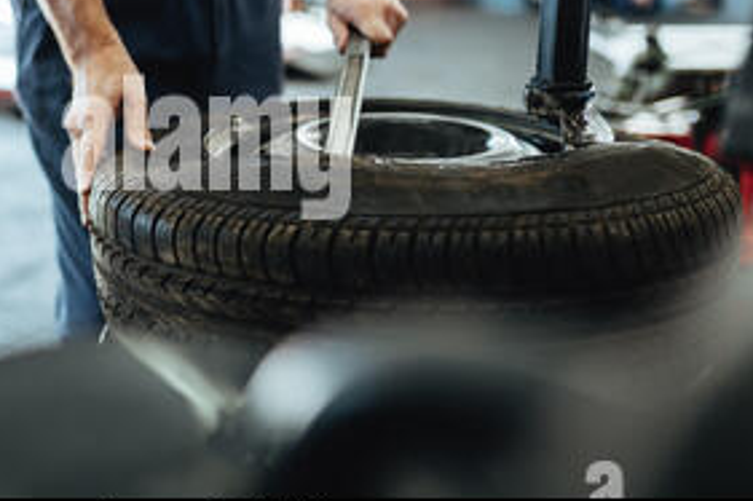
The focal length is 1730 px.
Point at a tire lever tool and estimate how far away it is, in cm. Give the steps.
Location: (349, 97)
Edge pixels: (338, 154), (360, 33)
Span in the image = √((360 − 338)² + (154 − 33)²) = 123 px
Physical span ≈ 13.1 cm
Depth = focal length × physical span ÷ span in the image = 1730 × 13.1 ÷ 123 = 184.3 cm
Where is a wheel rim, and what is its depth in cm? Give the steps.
Location: (424, 140)
Edge pixels: (296, 132), (539, 151)
Span in the image = √((539 − 296)² + (151 − 132)²) = 244 px
Physical span ≈ 28.6 cm
Depth = focal length × physical span ÷ span in the image = 1730 × 28.6 ÷ 244 = 202.8 cm
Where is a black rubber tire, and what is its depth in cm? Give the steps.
Location: (414, 239)
Edge pixels: (97, 271), (735, 207)
Span in the image = √((735 − 97)² + (271 − 207)²) = 641 px
Physical span ≈ 58.2 cm
Depth = focal length × physical span ÷ span in the image = 1730 × 58.2 ÷ 641 = 157.1 cm
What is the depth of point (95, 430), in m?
1.402
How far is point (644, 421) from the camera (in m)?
1.426
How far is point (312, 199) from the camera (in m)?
1.599
